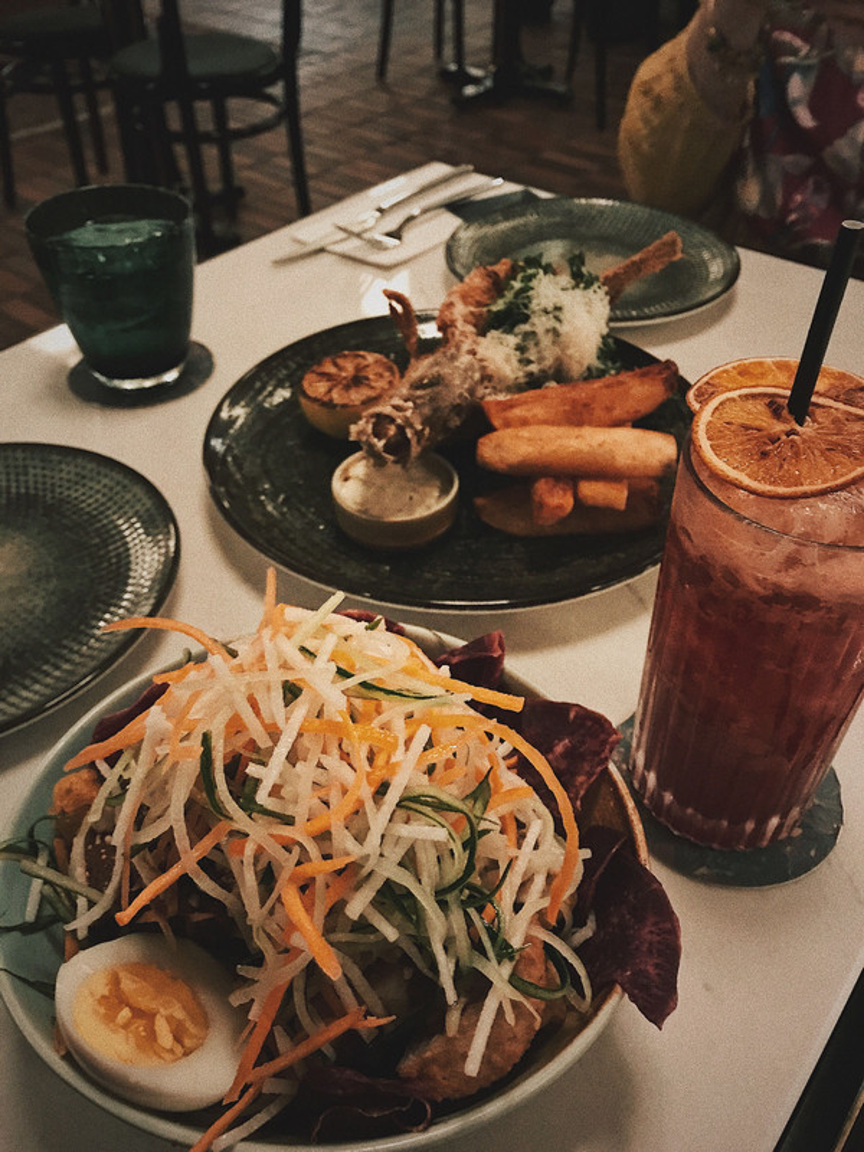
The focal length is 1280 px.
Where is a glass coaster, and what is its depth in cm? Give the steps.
Location: (742, 860)
Edge pixels: (644, 822), (828, 851)
Size in the image = √((828 − 644)² + (851 − 822)²) = 186 px
Actual size ≈ 7.4 cm
Distance = focal length × actual size ÷ size in the image = 1280 × 7.4 ÷ 186 = 50.9 cm
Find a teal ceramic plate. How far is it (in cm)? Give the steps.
Location: (438, 573)
Edge pixels: (205, 439), (637, 573)
Size in the image = √((637 − 205)² + (573 − 439)²) = 452 px
Actual size ≈ 22.4 cm
Distance = focal length × actual size ÷ size in the image = 1280 × 22.4 ÷ 452 = 63.4 cm
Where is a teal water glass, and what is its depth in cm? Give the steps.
Location: (120, 278)
Edge pixels: (91, 187), (154, 385)
Size in the image = √((154 − 91)² + (385 − 187)²) = 208 px
Actual size ≈ 11.6 cm
Distance = focal length × actual size ÷ size in the image = 1280 × 11.6 ÷ 208 = 71.4 cm
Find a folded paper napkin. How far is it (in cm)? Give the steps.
Location: (414, 234)
Edge pixels: (298, 239), (523, 190)
Size in the image = √((523 − 298)² + (239 − 190)²) = 230 px
Actual size ≈ 17.0 cm
Distance = focal length × actual size ÷ size in the image = 1280 × 17.0 ÷ 230 = 94.6 cm
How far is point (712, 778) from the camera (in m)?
0.50
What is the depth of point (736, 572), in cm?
45.7
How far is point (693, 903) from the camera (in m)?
0.49
